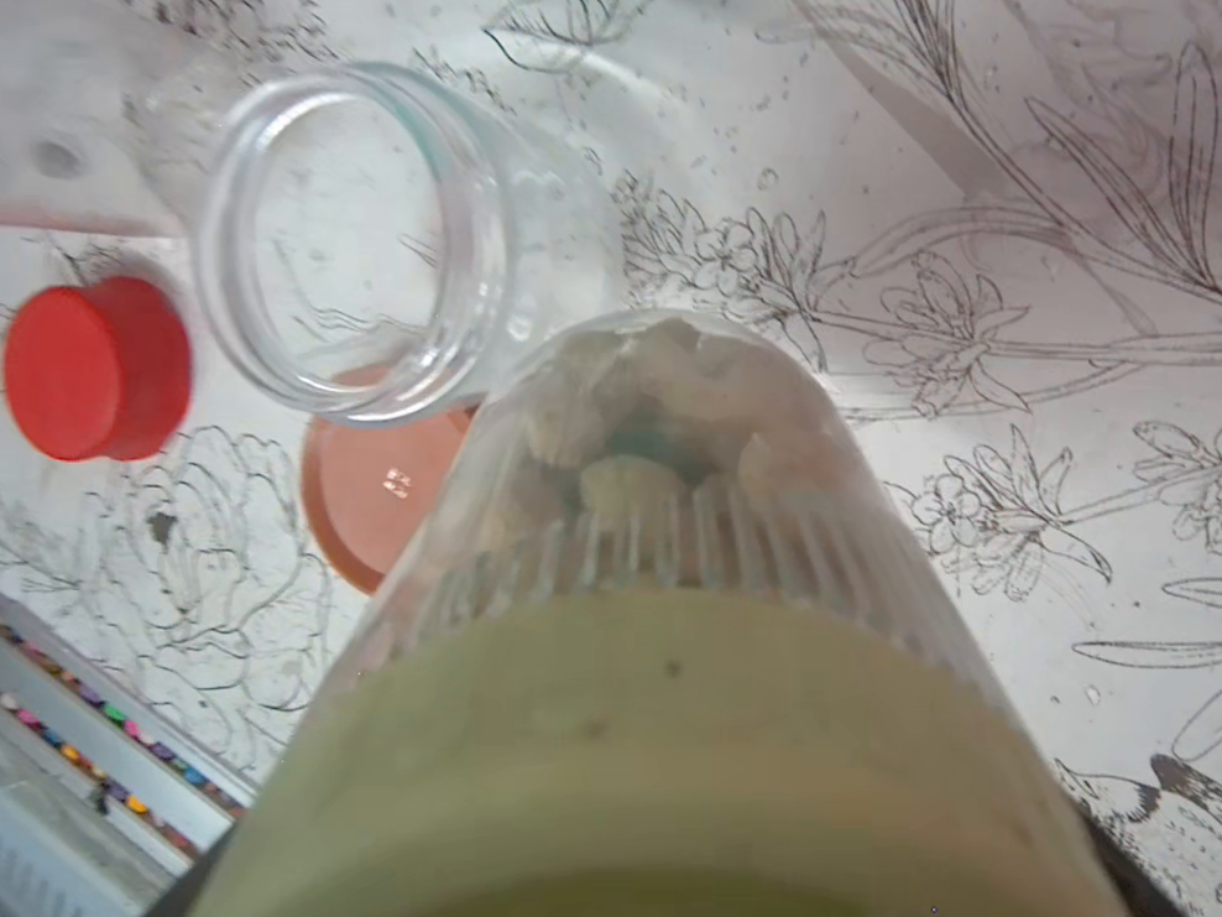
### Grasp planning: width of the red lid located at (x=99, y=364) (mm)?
72 mm

